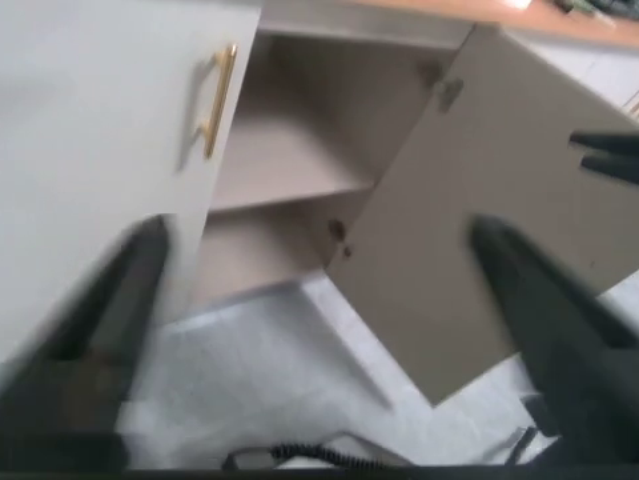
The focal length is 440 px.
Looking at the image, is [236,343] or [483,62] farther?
[236,343]

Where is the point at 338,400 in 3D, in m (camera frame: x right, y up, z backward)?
(0.045, -0.377, -1.019)

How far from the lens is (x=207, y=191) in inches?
24.19

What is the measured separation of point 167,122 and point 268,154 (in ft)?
1.173

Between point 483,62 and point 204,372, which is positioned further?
point 204,372

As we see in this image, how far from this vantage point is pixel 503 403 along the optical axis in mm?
1260

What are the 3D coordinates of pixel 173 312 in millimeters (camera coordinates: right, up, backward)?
(-288, -143, -839)

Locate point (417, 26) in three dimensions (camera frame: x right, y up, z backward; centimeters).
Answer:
(12.9, 28.2, -58.1)

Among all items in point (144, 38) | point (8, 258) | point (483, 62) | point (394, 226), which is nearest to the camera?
point (144, 38)

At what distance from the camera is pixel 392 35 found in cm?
57.2

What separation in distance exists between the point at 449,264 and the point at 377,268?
170 millimetres

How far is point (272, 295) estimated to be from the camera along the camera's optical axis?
1.086 m

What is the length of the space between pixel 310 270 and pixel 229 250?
19.8 centimetres

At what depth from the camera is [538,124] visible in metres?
0.638

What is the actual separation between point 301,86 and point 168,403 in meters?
0.749

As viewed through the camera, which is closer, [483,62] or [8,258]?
[8,258]

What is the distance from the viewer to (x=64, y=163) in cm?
44.9

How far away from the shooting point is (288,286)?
1117mm

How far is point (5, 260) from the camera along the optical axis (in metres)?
0.508

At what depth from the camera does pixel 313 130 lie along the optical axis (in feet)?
3.102

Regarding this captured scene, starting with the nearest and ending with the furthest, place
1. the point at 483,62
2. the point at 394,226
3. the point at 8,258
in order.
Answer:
the point at 8,258
the point at 483,62
the point at 394,226

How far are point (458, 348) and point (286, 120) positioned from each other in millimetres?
580

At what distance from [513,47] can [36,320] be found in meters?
0.814
